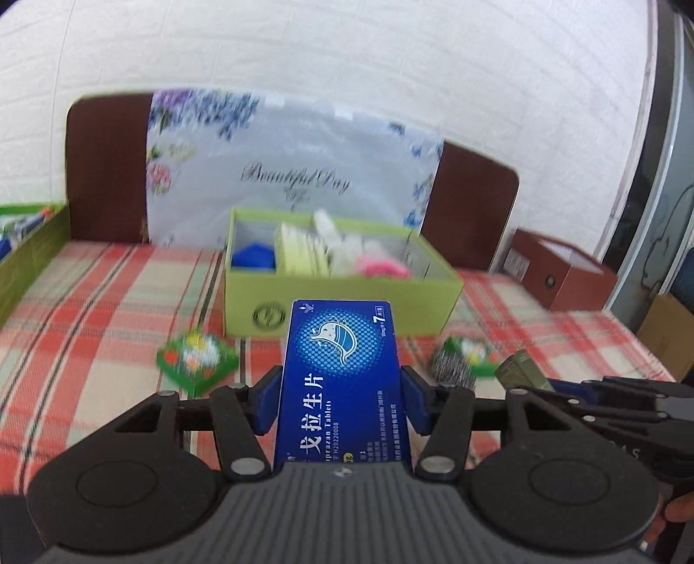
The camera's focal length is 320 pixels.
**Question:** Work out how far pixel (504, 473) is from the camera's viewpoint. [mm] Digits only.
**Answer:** 53

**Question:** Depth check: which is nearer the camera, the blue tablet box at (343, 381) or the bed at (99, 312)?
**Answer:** blue tablet box

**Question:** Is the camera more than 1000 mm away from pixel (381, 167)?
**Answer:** no

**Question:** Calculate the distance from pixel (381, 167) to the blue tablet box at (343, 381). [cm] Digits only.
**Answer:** 44.2

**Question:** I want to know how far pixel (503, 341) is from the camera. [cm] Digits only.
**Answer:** 44.5

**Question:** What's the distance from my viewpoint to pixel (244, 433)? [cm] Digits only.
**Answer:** 7.3

